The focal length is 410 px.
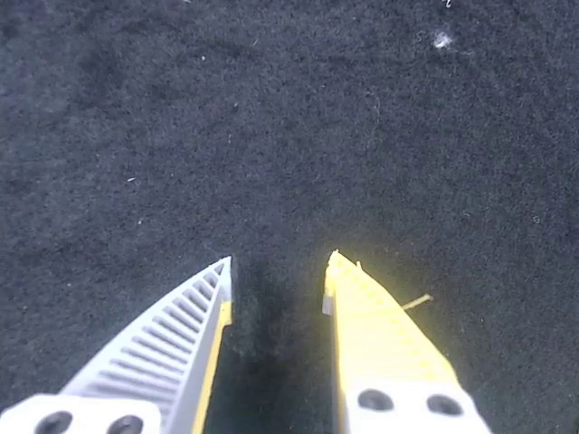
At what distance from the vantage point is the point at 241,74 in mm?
151

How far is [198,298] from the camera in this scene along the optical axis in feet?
0.36

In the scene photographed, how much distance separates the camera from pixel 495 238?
6.96 inches

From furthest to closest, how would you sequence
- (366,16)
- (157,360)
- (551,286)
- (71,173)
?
(551,286), (366,16), (71,173), (157,360)

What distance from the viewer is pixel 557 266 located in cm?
18.4

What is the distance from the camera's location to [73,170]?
136 mm

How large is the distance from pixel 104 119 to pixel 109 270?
5.1 centimetres

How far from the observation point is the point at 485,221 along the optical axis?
0.577 ft

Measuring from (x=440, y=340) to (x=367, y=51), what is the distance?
12.1cm

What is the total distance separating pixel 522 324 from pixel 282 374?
0.355 ft

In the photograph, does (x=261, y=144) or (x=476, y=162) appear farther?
(x=476, y=162)

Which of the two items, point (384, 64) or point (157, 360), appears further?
point (384, 64)

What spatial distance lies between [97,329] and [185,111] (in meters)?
0.08

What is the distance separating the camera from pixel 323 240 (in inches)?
6.21

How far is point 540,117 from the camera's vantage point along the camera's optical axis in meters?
0.18

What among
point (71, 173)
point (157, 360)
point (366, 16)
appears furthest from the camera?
point (366, 16)

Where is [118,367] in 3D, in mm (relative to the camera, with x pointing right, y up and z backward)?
(-34, -30, -83)

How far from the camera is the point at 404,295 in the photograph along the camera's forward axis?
0.544 ft

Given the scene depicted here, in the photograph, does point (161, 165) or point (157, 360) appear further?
point (161, 165)

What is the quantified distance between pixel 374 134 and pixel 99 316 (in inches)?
4.76

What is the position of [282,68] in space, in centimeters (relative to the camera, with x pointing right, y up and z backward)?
(-0.2, 5.6, -15.4)

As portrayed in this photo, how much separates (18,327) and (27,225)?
33 mm

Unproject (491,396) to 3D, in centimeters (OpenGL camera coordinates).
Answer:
(8.7, -7.6, -17.5)
